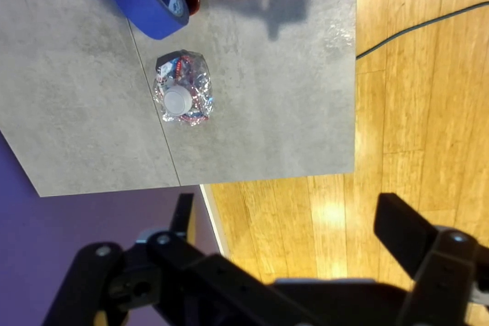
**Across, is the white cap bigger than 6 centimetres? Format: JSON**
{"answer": false}

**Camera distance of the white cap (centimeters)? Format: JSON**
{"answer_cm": 33.4}

